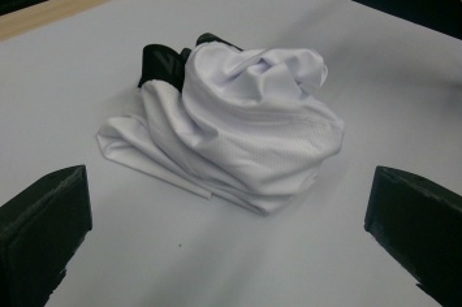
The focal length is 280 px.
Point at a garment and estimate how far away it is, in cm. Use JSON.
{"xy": [240, 130], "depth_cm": 21.6}
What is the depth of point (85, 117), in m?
0.279
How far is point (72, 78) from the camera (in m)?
0.310
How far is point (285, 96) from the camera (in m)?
0.218
